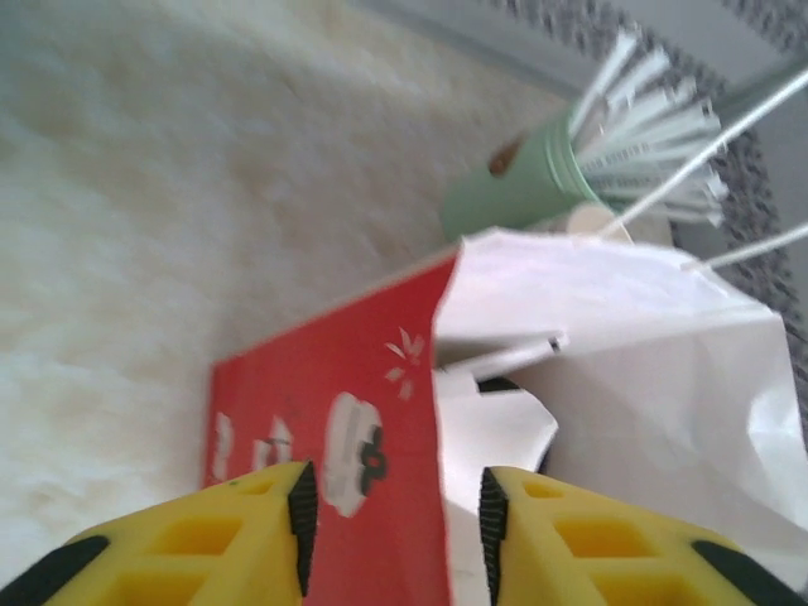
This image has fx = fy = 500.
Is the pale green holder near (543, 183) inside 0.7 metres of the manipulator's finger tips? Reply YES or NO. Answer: YES
